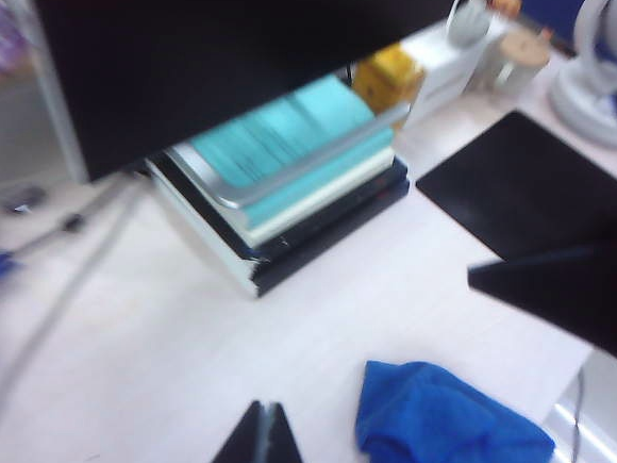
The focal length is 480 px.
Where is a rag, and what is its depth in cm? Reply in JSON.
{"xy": [443, 422], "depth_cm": 48.1}
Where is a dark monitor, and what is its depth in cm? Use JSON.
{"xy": [242, 45], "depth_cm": 41.1}
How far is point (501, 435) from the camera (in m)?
0.52
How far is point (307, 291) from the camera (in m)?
0.60
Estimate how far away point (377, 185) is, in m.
0.66
